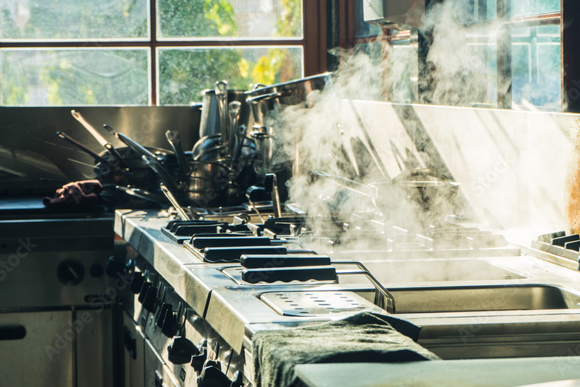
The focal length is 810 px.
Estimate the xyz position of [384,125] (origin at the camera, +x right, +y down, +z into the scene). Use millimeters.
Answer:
(316, -227, 2695)

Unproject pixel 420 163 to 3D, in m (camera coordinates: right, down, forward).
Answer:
(0.40, -0.09, 2.48)

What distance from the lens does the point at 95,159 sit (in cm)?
345

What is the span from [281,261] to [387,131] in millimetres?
1128

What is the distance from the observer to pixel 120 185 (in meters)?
3.20

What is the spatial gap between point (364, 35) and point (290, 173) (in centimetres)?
97

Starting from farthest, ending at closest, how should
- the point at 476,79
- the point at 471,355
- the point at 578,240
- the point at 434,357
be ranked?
1. the point at 476,79
2. the point at 578,240
3. the point at 471,355
4. the point at 434,357

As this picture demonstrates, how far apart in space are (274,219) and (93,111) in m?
1.80

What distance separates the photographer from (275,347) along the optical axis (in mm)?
1094

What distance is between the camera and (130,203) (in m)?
3.13

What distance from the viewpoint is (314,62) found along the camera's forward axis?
4.08 m

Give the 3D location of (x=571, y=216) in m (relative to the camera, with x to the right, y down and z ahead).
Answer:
(0.65, 0.05, 1.86)

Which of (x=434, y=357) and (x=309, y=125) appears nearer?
(x=434, y=357)

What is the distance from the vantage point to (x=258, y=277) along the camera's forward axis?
1.57 meters

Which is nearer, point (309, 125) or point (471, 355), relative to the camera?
point (471, 355)

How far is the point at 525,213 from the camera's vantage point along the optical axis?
204 centimetres

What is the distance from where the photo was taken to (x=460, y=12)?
2.95 meters

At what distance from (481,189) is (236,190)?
109cm

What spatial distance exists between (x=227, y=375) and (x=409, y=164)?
4.19ft

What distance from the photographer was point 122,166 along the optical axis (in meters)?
3.19

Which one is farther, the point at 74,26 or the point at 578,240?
the point at 74,26

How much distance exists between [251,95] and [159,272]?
138cm

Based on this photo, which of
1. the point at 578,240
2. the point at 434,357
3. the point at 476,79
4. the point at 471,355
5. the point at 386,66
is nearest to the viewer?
the point at 434,357
